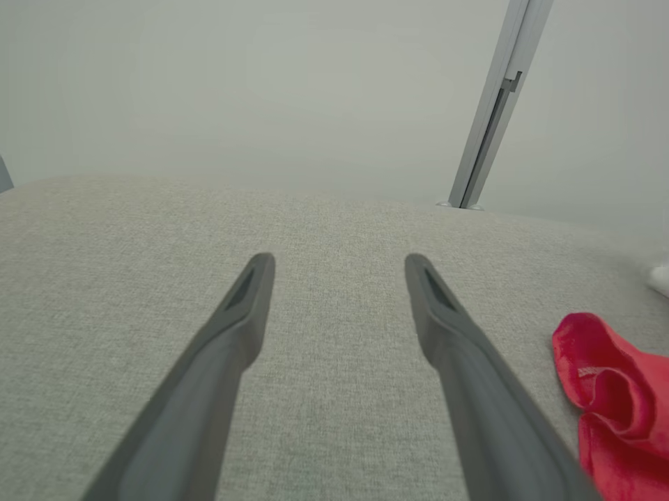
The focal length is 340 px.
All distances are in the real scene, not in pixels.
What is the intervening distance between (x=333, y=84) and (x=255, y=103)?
0.147 metres

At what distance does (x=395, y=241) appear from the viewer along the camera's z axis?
31.5cm

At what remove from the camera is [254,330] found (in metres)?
0.083

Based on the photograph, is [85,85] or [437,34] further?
[85,85]

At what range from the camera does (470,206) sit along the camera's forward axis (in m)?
0.707

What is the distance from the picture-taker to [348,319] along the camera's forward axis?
0.228m

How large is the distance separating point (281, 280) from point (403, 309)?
0.091 meters

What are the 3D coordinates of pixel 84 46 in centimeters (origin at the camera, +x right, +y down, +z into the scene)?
(-43.6, -35.6, 58.4)

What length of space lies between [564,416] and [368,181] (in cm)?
56.0

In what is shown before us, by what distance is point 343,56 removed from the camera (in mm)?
562

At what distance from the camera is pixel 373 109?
608 mm

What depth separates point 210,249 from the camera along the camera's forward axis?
0.921ft

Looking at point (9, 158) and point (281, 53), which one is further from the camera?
point (9, 158)

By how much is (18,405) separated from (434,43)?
0.645 meters

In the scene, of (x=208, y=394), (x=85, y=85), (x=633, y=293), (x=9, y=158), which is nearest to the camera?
(x=208, y=394)

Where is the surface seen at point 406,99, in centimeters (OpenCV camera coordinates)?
(12.8, -26.9, 59.4)

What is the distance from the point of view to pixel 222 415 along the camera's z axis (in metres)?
0.068
